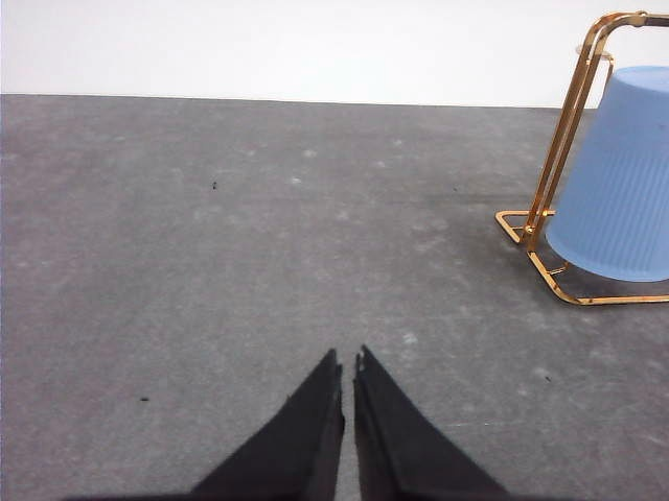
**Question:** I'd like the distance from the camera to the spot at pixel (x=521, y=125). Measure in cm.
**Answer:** ~66.3 centimeters

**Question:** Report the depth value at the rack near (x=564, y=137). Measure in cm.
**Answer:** ~33.5 centimeters

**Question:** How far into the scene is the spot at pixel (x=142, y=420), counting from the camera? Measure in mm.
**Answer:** ~235 millimeters

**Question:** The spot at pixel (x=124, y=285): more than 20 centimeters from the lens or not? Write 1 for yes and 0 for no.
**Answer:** 1

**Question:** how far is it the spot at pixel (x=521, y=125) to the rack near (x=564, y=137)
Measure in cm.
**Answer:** ~35.2 centimeters

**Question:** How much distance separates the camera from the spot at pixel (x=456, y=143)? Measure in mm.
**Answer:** ~587 millimeters

